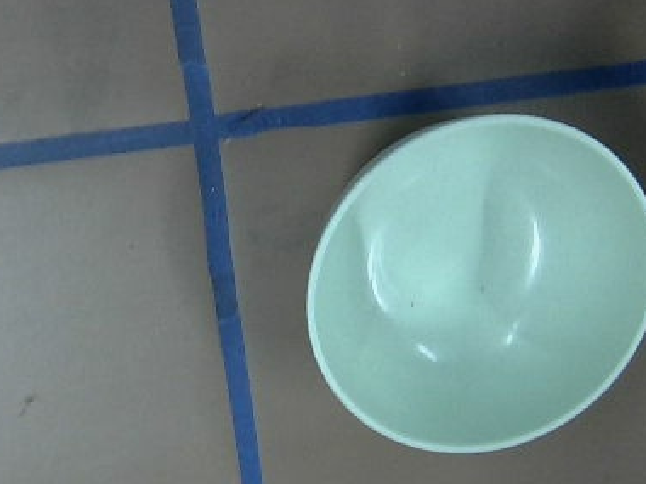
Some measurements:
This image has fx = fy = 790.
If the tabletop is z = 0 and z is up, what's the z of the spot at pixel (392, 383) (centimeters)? 3.1 centimetres.
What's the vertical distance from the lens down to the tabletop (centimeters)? 32.0 centimetres.
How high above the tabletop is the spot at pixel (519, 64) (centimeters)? 0.0 centimetres.
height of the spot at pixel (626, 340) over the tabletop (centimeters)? 5.4 centimetres.
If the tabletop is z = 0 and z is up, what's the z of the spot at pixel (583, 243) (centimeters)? 2.8 centimetres.
